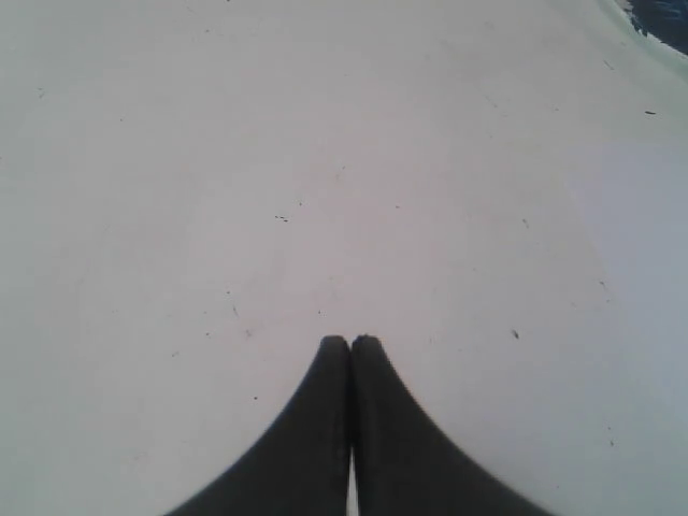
Q: Can you tell how far the dish at pixel (658, 16) is from the camera?
Options: 0.222 meters | 0.445 meters
A: 0.445 meters
Q: Between the point at (123, 245) and the point at (100, 302), how far is it?
Options: 0.060 meters | 0.040 meters
A: 0.040 meters
Q: What depth would a depth sensor at the camera report for the point at (621, 175)?
Options: 0.328 meters | 0.170 meters | 0.046 meters | 0.088 meters
A: 0.328 meters
Q: Distance of the point at (515, 17) from the lens?
Options: 0.737 meters | 0.472 meters | 1.151 meters | 1.798 meters
A: 0.472 meters
